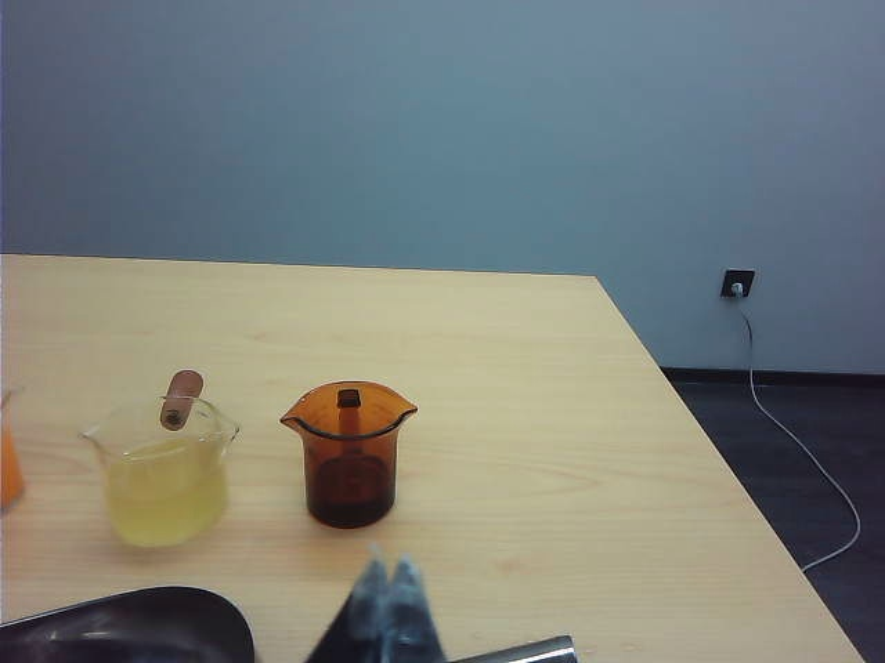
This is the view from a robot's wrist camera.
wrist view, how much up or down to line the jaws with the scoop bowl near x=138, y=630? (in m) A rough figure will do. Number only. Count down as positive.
+0.13
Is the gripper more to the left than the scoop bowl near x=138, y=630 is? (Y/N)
N
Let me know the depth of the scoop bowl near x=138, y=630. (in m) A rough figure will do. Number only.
0.23
